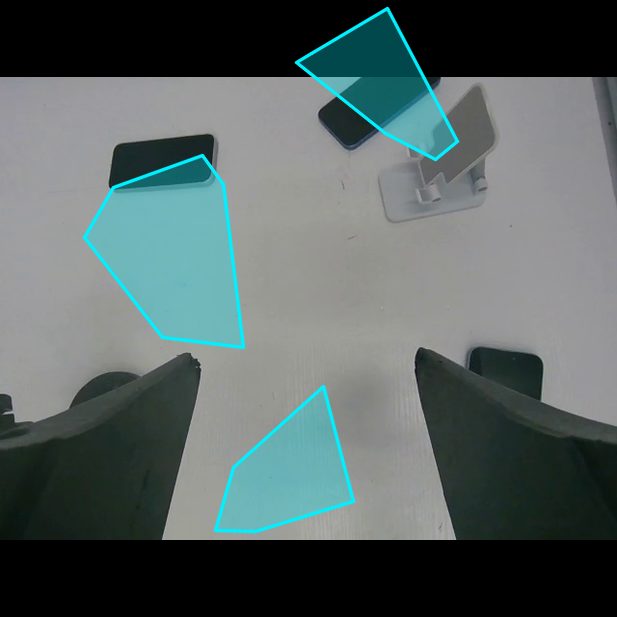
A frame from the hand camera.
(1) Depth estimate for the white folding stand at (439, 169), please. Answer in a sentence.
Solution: It's about 36.9 centimetres away.
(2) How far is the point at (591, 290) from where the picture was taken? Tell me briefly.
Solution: Estimated at 38.0 centimetres.
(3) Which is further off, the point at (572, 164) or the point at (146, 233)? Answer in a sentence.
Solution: I'd go with the point at (146, 233).
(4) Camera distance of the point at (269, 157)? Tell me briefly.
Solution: About 46.8 centimetres.
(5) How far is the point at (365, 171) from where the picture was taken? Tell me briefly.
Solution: Approximately 44.5 centimetres.
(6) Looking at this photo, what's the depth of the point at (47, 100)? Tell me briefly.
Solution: About 54.3 centimetres.
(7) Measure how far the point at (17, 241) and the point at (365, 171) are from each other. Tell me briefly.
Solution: Around 47.0 centimetres, point to point.
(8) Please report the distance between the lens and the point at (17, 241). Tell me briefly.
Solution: About 50.3 centimetres from the camera.
